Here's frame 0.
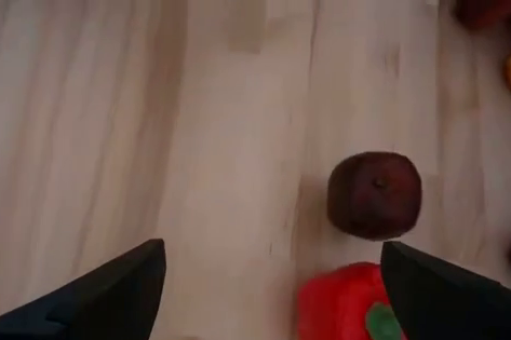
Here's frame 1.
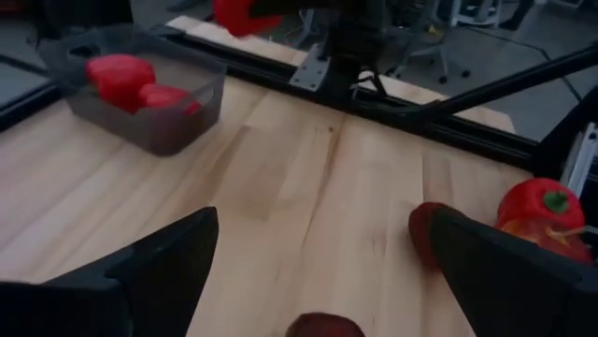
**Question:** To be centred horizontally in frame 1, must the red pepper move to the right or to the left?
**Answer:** right

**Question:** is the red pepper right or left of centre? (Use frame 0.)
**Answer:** right

